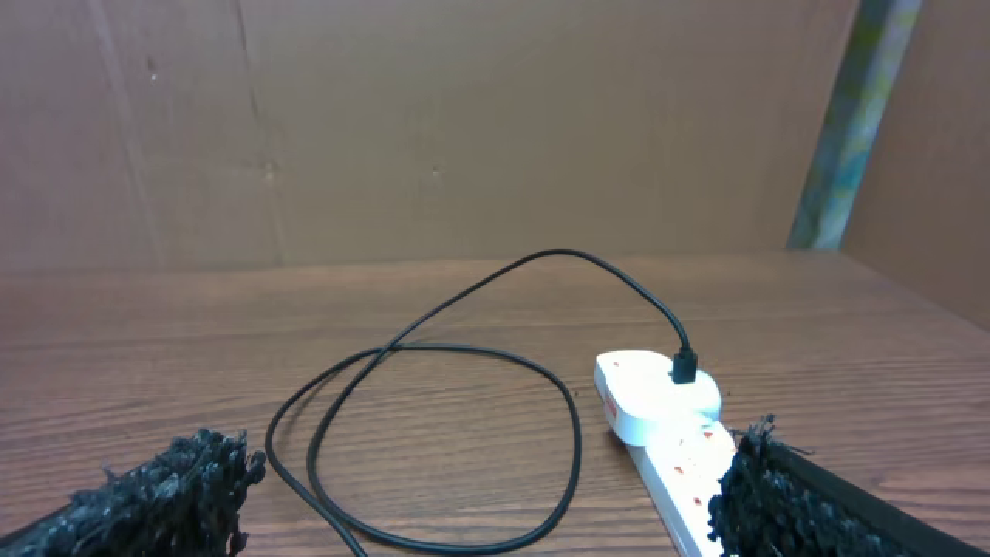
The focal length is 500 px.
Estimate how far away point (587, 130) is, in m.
0.592
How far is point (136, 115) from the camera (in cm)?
53.6
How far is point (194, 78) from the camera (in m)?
0.527
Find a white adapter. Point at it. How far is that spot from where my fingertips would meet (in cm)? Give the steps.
Where the fingertips would meet: at (489, 460), depth ≈ 9.5 cm
White adapter: at (661, 412), depth ≈ 30.6 cm
Ahead = object depth − fingertip depth = 30.6 − 9.5 = 21.1 cm
Right of the fingertips ≈ 10.5 cm
Down from the fingertips ≈ 4.8 cm
Total distance = √(ahead² + right² + down²) = √(21.1² + 10.5² + 4.8²) = 24.1 cm
